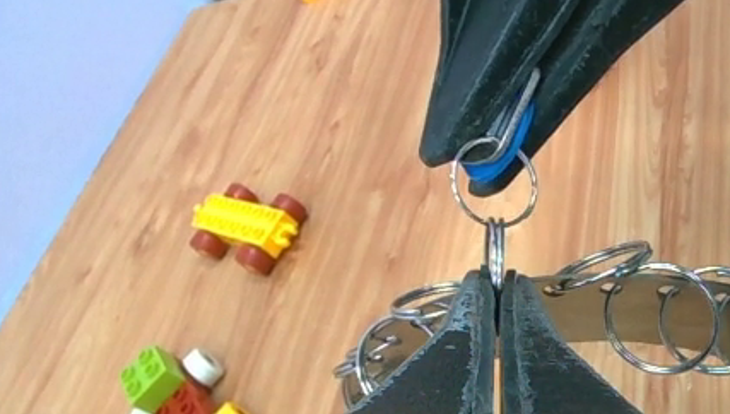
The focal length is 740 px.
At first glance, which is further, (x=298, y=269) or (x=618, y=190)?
(x=298, y=269)

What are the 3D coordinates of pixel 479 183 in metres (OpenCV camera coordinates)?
(0.025, -0.005, 0.155)

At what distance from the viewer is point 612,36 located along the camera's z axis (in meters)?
0.140

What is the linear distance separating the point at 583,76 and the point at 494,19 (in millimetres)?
22

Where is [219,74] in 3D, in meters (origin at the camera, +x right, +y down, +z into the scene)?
(-0.151, -0.143, 0.840)

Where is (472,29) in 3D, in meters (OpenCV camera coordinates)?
(0.024, -0.039, 0.160)

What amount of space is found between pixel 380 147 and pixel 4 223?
40.9cm

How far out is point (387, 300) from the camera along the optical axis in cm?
50.6

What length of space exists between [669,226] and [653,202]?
0.022 m

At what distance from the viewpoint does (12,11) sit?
821 mm

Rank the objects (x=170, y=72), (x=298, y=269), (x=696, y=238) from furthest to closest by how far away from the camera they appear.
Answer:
(x=170, y=72) > (x=298, y=269) > (x=696, y=238)

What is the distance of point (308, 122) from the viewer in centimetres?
68.8

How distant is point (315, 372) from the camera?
50.5 cm

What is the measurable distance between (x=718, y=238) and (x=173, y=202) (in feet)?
1.660

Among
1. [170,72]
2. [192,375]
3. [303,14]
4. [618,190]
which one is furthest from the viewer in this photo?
[170,72]

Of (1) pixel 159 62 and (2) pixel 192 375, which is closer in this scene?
(2) pixel 192 375

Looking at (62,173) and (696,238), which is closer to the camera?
(696,238)

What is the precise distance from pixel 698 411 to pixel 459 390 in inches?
12.08

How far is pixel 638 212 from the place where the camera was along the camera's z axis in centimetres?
42.8

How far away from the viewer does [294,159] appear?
0.664m

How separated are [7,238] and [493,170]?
2.436ft

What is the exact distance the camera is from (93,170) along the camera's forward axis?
864 mm

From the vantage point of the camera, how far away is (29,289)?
2.557 feet
